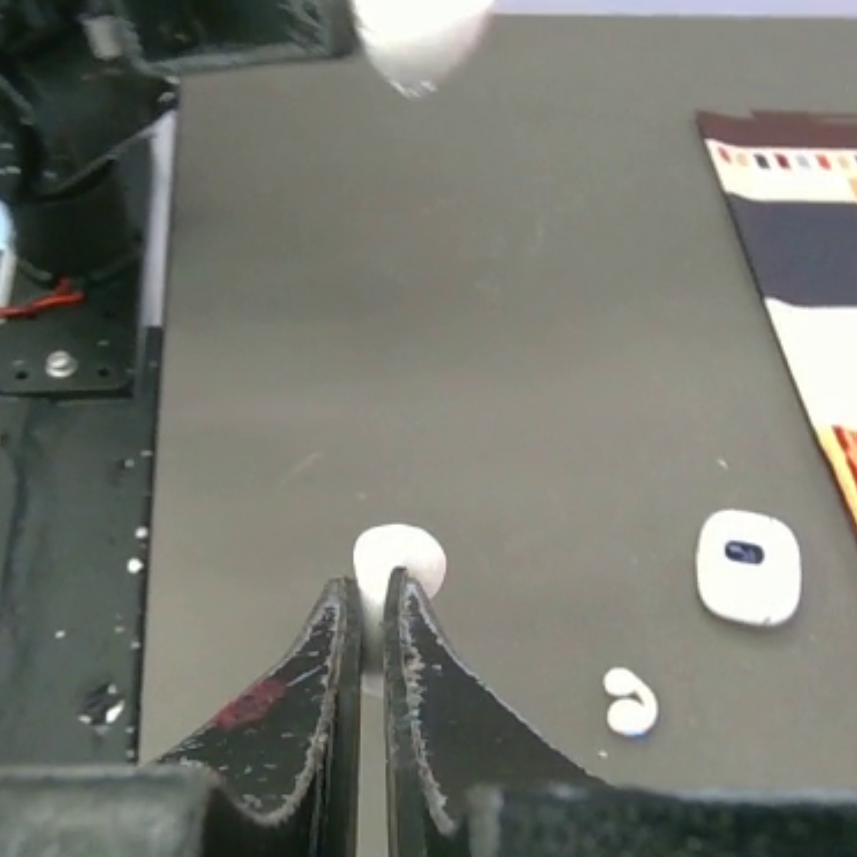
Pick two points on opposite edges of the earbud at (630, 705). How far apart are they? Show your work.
Physical span: about 2.7 cm
Opposite edges: (630, 671), (630, 735)
Apparent span = 735 - 671 = 64 px
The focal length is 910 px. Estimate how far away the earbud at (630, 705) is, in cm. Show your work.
Depth = focal length * physical span / apparent span = 910 * 2.7 / 64 = 38.4 cm
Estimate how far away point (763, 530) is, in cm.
41.7
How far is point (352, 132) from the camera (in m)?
0.588
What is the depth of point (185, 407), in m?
0.462
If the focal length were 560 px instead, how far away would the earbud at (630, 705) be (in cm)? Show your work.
Depth = focal length * physical span / apparent span = 560 * 2.7 / 64 = 23.6 cm
